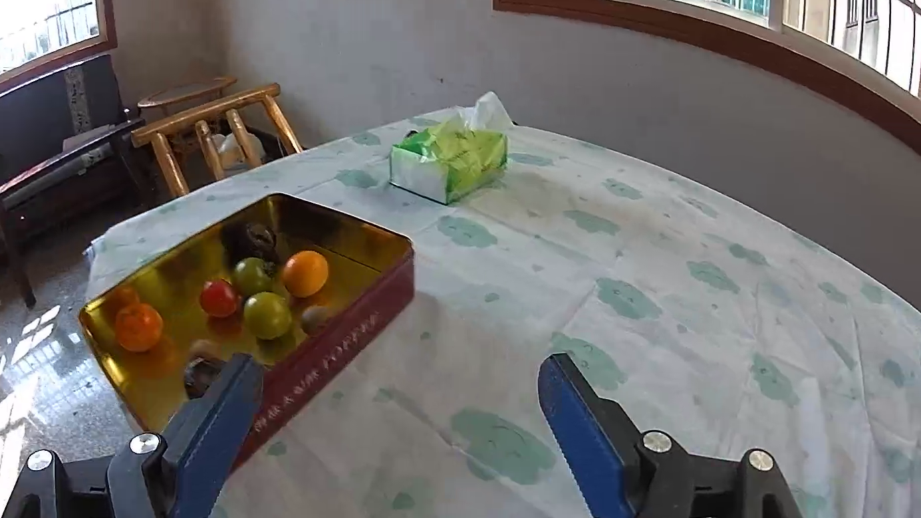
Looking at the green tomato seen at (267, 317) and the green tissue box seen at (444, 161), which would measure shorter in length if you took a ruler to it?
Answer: green tomato
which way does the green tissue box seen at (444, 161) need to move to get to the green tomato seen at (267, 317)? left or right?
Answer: left
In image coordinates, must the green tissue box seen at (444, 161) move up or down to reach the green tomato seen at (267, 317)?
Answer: down
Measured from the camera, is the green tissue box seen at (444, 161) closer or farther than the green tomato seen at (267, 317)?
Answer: farther
